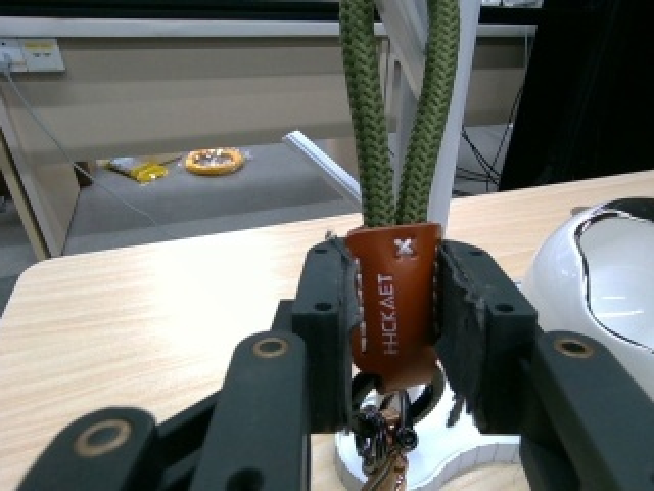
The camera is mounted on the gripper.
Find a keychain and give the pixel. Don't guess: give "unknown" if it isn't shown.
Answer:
(395, 297)
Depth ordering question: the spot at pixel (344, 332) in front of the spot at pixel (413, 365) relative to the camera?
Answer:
yes
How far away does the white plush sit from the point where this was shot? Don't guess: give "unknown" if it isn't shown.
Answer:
unknown
